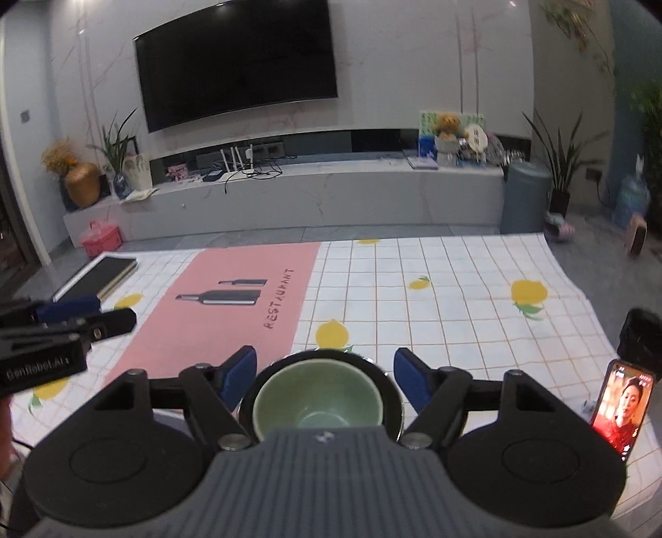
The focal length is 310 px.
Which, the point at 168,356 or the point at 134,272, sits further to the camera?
the point at 134,272

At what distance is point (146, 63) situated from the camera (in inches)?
53.24

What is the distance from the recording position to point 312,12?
118.1 cm

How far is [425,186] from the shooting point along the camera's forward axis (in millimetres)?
1548

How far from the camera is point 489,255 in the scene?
2.066 ft

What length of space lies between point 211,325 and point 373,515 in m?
0.55

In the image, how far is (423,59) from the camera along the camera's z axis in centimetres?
134.6

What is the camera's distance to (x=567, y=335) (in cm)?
41.7

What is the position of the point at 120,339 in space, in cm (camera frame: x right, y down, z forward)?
(-41.5, 12.4, 51.5)

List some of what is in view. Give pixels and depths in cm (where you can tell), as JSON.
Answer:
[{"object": "phone", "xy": [623, 408]}, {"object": "black bowl", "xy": [391, 397], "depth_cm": 23.3}, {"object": "green bowl", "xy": [317, 404], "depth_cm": 26.6}]

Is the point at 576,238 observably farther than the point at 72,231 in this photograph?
No

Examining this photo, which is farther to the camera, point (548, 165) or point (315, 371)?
point (548, 165)

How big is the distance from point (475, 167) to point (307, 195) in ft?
3.15

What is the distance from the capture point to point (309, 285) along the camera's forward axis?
1.995ft

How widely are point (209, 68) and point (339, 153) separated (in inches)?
37.89

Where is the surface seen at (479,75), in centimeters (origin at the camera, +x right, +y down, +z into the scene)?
(86.9, -115.9, 133.6)

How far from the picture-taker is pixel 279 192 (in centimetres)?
165.8

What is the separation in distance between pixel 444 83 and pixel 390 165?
60.1cm
